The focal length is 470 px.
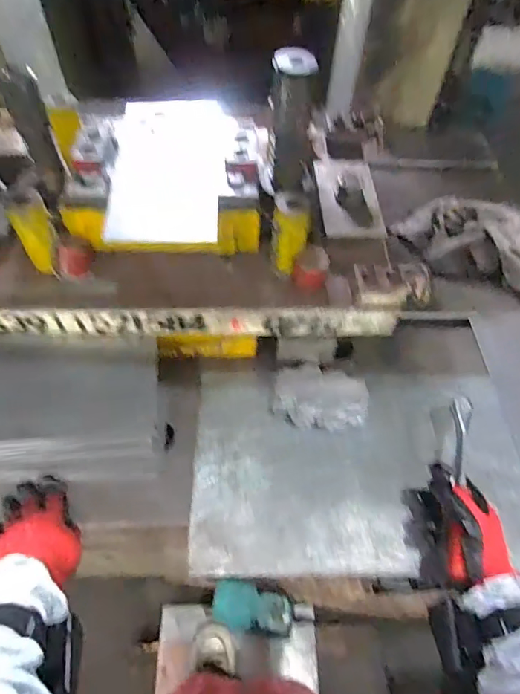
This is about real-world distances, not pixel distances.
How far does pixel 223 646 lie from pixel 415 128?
1.266 meters

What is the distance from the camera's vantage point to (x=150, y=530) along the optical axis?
58.3 cm

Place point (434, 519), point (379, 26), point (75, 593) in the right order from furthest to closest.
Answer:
point (75, 593)
point (379, 26)
point (434, 519)

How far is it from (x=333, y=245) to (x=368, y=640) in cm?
108.6

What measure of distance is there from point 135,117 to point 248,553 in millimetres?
570

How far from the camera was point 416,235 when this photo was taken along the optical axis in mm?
817

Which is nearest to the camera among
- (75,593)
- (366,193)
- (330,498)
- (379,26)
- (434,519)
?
(434,519)

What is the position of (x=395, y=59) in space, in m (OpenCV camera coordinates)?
(0.258, -0.546, 0.888)

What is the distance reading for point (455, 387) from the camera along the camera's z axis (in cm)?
66.1

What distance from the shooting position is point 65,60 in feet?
6.107

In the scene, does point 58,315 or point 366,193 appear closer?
point 58,315

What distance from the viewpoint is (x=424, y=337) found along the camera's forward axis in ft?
2.344

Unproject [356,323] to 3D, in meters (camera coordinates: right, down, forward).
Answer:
(0.121, -0.029, 0.583)

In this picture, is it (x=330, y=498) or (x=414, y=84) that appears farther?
(x=414, y=84)

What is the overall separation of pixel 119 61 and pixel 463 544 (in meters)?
2.285

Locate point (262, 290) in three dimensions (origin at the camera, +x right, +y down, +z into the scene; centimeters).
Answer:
(0.3, -6.8, 56.3)

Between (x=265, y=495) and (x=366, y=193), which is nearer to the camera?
(x=265, y=495)

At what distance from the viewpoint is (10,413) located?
1.795 ft

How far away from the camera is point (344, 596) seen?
122.3 centimetres

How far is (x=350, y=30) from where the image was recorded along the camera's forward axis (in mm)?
992

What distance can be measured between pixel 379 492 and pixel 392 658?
88.2 cm

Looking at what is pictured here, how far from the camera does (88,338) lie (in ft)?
1.952

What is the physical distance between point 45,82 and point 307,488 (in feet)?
3.495
